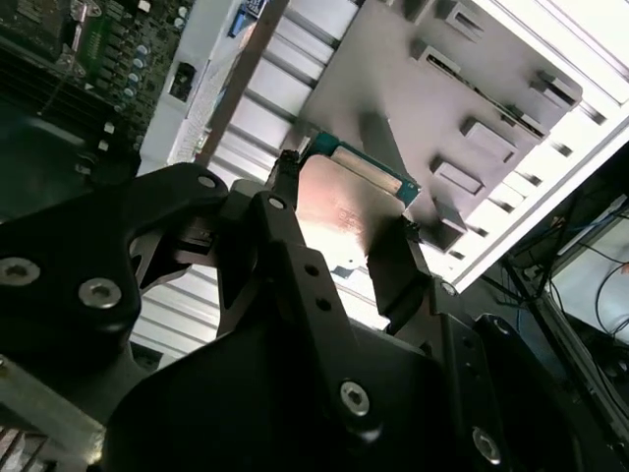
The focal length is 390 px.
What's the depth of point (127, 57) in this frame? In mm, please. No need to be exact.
337
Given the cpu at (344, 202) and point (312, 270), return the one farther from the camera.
cpu at (344, 202)
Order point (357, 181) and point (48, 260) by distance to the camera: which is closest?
point (48, 260)
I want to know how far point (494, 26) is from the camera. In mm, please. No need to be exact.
328
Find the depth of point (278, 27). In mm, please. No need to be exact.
340
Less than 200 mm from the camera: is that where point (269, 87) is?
no
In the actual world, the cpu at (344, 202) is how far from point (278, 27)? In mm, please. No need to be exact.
263
